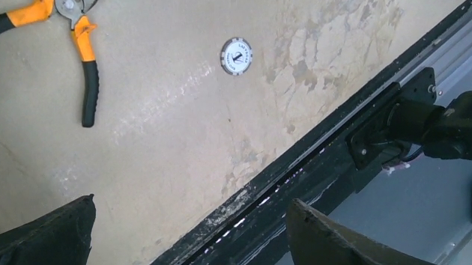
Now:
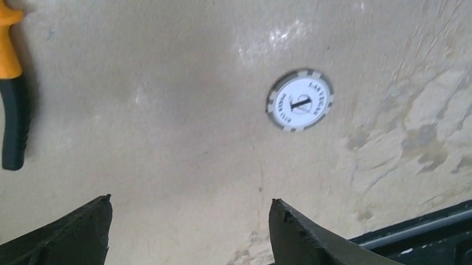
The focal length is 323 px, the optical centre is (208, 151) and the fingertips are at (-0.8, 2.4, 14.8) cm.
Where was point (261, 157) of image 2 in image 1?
[225, 96]
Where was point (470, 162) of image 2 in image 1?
[329, 80]
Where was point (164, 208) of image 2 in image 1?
[177, 146]
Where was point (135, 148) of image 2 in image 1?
[156, 103]
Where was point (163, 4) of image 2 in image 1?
[161, 13]
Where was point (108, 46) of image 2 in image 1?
[136, 39]
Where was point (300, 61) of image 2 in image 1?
[231, 34]
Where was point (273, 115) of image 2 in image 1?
[226, 67]
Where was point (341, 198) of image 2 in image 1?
[274, 117]
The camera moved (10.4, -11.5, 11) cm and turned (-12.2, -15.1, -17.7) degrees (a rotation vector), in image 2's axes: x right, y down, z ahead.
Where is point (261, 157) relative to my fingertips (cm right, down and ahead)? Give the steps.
Match in image 1: (225, 96)
Lens distortion: small
Without the rotation = (225, 96) rotated by (12.2, 15.1, 17.7) degrees = (346, 40)
Parallax in y = 40 − 157 = -117 px
Pixels from centre = 40 − 151 = -111 px
Depth = (focal length × move down − pixels from centre × move ahead) ÷ parallax = (323 × (-11.5) − (-111) × 11) ÷ (-117) = (-3714.5 − (-1221)) ÷ (-117) = -2493.5 ÷ (-117) = 21.3 cm
Right of the camera = (x − centre x) × depth ÷ focal length = (261 − 208) × 21.3 ÷ 323 = 3.5 cm
Down from the camera = (y − centre y) × depth ÷ focal length = (157 − 151) × 21.3 ÷ 323 = 0.4 cm
From the fingertips = (right, down, depth) − fingertips = (3.5, 0.4, 21.3) − (-0.8, 2.4, 14.8) = (4.3, -2.0, 6.5) cm
Between the fingers? no
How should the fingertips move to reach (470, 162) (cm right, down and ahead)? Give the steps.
Match in image 1: (329, 80)
Lens distortion: small
Without the rotation = (329, 80) rotated by (12.2, 15.1, 17.7) degrees = (485, 52)
Parallax in y = 52 − 162 = -110 px
Pixels from centre = 52 − 151 = -99 px
Depth = (focal length × move down − pixels from centre × move ahead) ÷ parallax = (323 × (-11.5) − (-99) × 11) ÷ (-110) = (-3714.5 − (-1089)) ÷ (-110) = -2625.5 ÷ (-110) = 23.9 cm
Right of the camera ≈ 19.8 cm
Down from the camera ≈ 0.8 cm
From the fingertips = (right, down, depth) − fingertips = (19.8, 0.8, 23.9) − (-0.8, 2.4, 14.8) = (20.6, -1.6, 9.1) cm
Between the fingers? no
